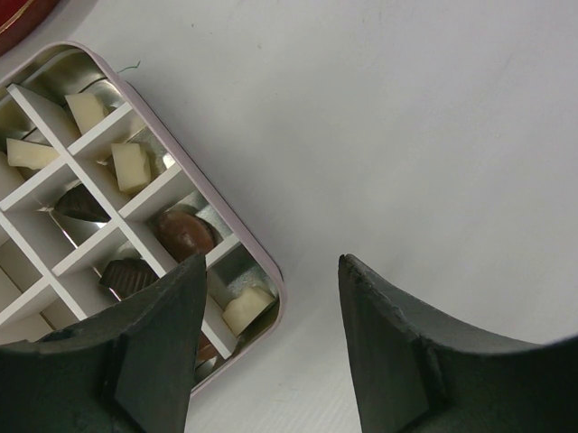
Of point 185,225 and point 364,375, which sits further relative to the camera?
point 185,225

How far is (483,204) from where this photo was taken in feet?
0.838

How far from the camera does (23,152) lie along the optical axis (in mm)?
217

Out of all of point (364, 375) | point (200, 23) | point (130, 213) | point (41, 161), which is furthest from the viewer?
point (200, 23)

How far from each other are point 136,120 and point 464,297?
0.746 ft

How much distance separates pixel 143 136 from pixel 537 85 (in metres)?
0.251

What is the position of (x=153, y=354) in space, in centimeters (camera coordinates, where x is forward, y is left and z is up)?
(8.4, 3.0, -3.0)

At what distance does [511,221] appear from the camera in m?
0.257

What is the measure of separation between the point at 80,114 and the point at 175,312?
163 millimetres

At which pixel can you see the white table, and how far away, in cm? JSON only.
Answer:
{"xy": [454, 135], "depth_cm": 25.4}

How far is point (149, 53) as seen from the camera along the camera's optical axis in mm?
245

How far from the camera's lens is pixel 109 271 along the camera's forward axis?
0.222 m

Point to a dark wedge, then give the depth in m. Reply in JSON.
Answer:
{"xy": [83, 206], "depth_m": 0.217}

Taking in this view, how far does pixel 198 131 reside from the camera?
0.246m

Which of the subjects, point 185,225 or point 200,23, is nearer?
point 185,225

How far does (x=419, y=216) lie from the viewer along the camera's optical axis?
0.832ft

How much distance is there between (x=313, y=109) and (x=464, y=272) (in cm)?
14.3

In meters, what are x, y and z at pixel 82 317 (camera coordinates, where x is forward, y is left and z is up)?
(0.194, 0.105, -0.051)

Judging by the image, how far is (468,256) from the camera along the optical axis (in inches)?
10.05
